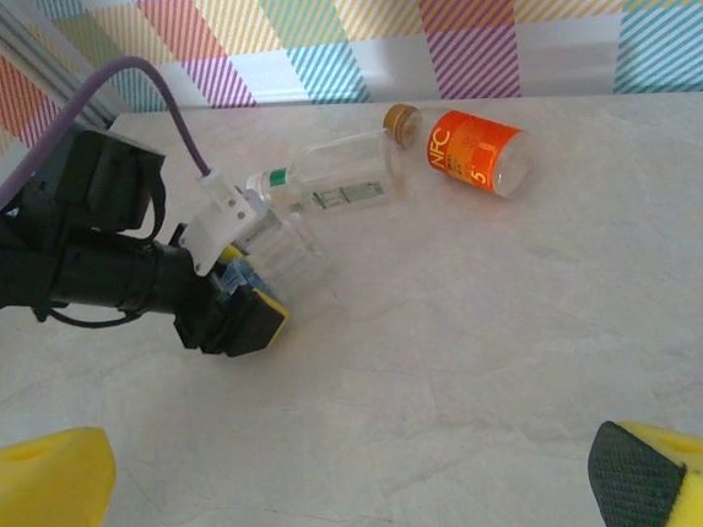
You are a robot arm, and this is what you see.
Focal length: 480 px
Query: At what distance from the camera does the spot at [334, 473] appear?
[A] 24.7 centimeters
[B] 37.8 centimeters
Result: B
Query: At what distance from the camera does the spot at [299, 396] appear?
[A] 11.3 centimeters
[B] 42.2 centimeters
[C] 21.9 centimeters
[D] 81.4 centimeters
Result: B
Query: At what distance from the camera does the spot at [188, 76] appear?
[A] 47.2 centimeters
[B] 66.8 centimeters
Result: B
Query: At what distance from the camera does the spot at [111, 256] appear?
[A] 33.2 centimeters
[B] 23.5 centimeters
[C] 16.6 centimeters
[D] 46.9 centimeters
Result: A
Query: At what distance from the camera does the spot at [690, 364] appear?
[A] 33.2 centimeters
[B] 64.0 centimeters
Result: A
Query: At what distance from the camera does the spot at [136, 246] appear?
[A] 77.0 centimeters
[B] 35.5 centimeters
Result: B
